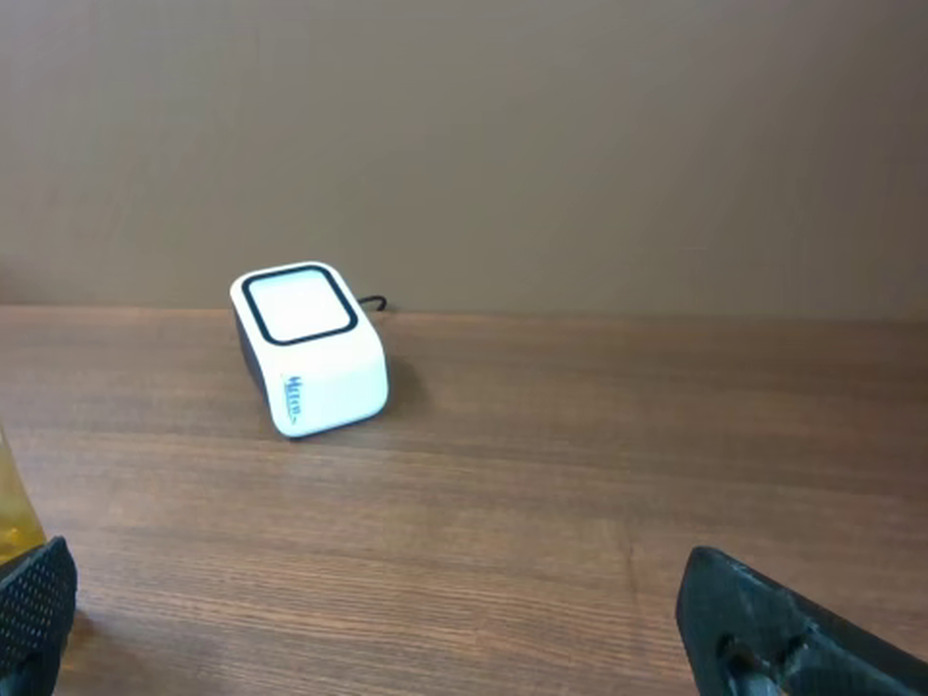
tool tip to the boxy white scanner along axis: 32.8 centimetres.
the boxy white scanner left-right relation to gripper: Left.
